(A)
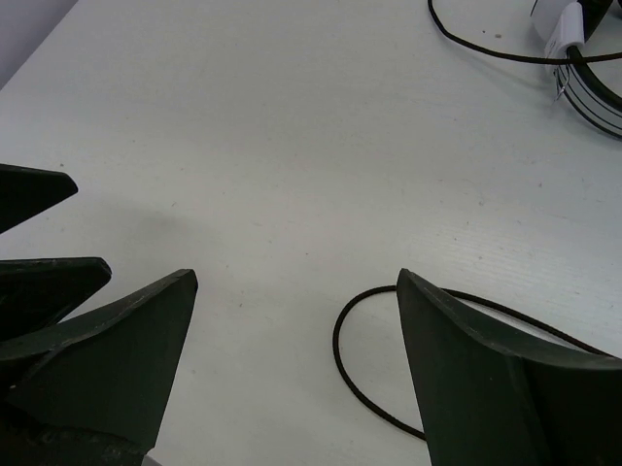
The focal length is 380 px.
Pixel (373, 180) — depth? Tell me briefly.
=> Around 349 millimeters.
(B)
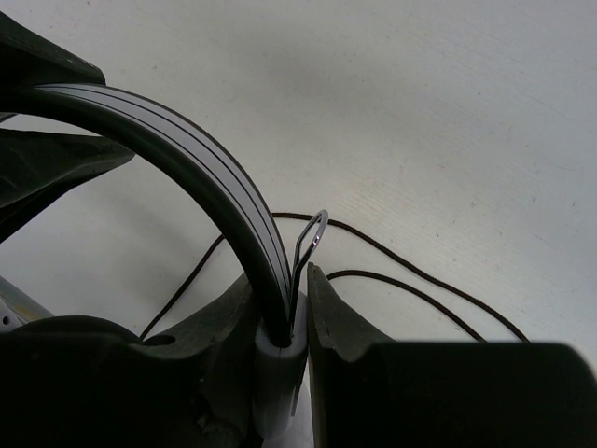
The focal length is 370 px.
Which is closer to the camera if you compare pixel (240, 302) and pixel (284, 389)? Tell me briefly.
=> Pixel (240, 302) is the nearer one.
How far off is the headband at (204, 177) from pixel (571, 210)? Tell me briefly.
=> Straight line: 311 millimeters.
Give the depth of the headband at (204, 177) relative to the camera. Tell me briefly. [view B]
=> Its depth is about 100 millimeters.
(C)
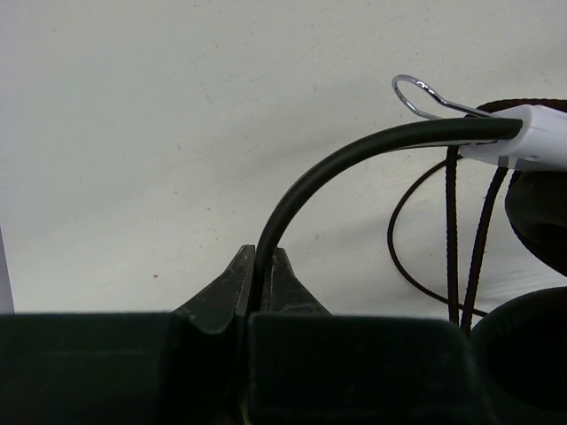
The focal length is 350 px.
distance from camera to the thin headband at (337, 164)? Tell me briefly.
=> Roughly 120 millimeters.
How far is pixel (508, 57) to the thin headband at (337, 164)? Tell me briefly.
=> Best guess: 276 millimeters.
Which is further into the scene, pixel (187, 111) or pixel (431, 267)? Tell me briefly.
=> Pixel (187, 111) is further.
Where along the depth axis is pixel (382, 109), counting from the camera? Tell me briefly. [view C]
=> 329 millimeters from the camera.
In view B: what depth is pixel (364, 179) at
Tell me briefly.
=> 310 millimeters from the camera.
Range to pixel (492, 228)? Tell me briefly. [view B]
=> 298 millimeters.
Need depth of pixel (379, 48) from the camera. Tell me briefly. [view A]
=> It's roughly 421 millimeters from the lens.
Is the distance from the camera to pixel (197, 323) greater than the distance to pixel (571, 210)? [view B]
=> nope
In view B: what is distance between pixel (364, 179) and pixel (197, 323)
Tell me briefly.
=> approx 249 millimeters
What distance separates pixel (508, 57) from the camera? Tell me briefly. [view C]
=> Its depth is about 295 millimeters.
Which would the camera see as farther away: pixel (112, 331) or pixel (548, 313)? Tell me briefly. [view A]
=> Probably pixel (548, 313).
